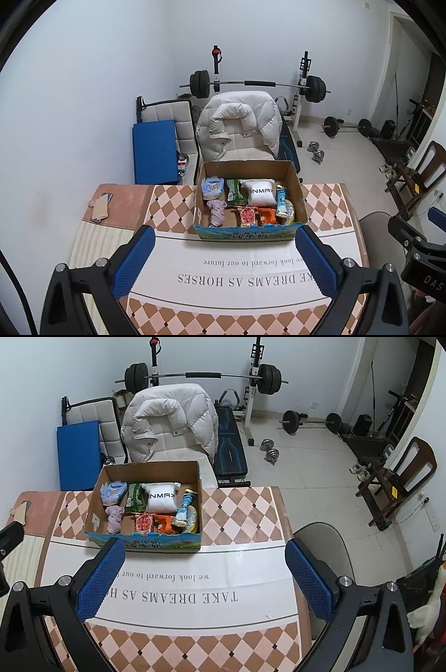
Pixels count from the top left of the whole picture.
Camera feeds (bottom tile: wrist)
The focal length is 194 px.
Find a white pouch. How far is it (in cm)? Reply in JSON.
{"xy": [160, 501], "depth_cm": 57.5}
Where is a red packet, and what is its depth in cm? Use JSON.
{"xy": [144, 523], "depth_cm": 55.0}
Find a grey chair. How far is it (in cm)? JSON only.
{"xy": [322, 540], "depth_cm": 48.1}
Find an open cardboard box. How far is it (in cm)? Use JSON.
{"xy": [94, 501], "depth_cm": 53.2}
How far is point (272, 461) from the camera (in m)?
1.78
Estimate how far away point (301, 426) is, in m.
2.30
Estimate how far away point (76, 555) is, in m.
0.50
